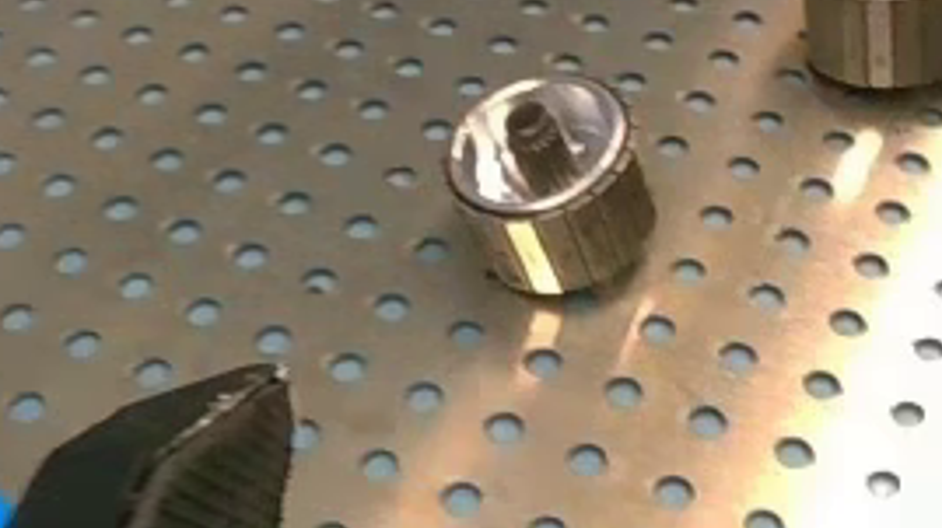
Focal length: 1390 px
- Determine the physical width of the metal roller near (544, 176). Answer in millimeters. Format: JSON
- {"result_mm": 31}
- i need the depth for the metal roller near (544, 176)
Answer in millimeters. Format: JSON
- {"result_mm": 243}
